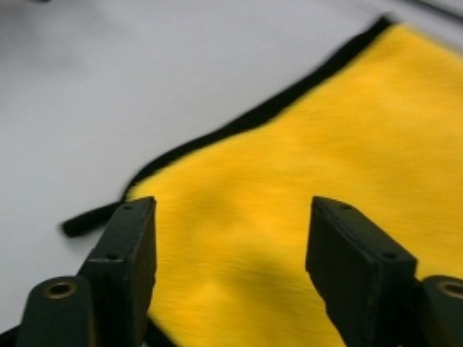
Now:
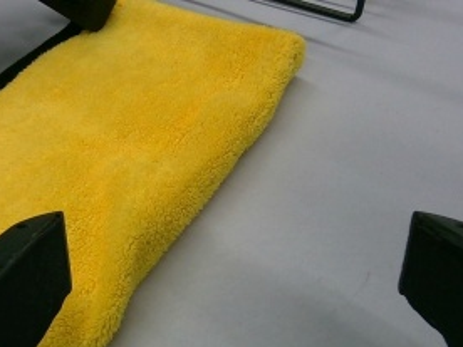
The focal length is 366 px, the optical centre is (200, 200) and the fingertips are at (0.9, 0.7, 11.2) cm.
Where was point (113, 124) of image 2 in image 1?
[421, 215]
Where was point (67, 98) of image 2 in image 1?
[356, 159]
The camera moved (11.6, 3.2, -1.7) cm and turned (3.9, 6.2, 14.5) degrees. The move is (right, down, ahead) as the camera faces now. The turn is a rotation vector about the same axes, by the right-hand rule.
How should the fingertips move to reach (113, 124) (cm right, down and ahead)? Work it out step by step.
Match in image 1: (421, 215)
Lens distortion: small
Corrected for the turn = (421, 215) rotated by (-3.9, -6.2, -14.5) degrees = (370, 190)
Shift in x = 370 - 113 = 257 px
Pixels from centre = 370 - 200 = 170 px
Depth = (focal length * move right - pixels from centre * move ahead) / shift = (366 * 11.6 - 170 * (-1.7)) / 257 = (4245.6 - (-289)) / 257 = 4534.6 / 257 = 17.6 cm
Right of the camera = (x - centre x) * depth / focal length = (113 - 200) * 17.6 / 366 = -4.2 cm
Down from the camera = (y - centre y) * depth / focal length = (124 - 200) * 17.6 / 366 = -3.7 cm
Offset = (right, down, depth) - fingertips = (-4.2, -3.7, 17.6) - (0.9, 0.7, 11.2) = (-5.1, -4.4, 6.4) cm
Between the fingers? no
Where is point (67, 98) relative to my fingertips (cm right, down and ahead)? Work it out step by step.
Match in image 1: (356, 159)
Lens distortion: small
Corrected for the turn = (356, 159) rotated by (-3.9, -6.2, -14.5) degrees = (299, 154)
Shift in x = 299 - 67 = 232 px
Pixels from centre = 299 - 200 = 99 px
Depth = (focal length * move right - pixels from centre * move ahead) / shift = (366 * 11.6 - 99 * (-1.7)) / 232 = (4245.6 - (-168.3)) / 232 = 4413.9 / 232 = 19.0 cm
Right of the camera = (x - centre x) * depth / focal length = (67 - 200) * 19.0 / 366 = -6.9 cm
Down from the camera = (y - centre y) * depth / focal length = (98 - 200) * 19.0 / 366 = -5.3 cm
Offset = (right, down, depth) - fingertips = (-6.9, -5.3, 19.0) - (0.9, 0.7, 11.2) = (-7.8, -6.0, 7.8) cm
Between the fingers? no
